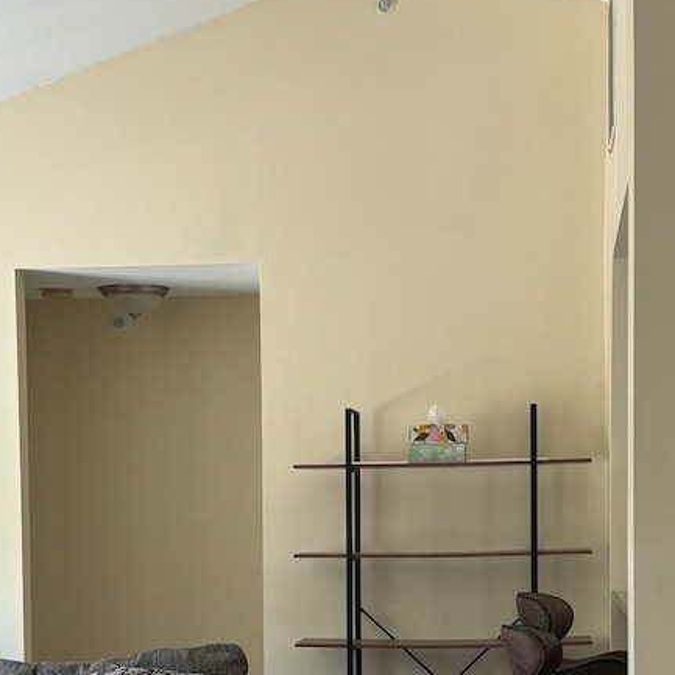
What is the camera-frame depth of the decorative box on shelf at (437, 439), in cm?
596.9
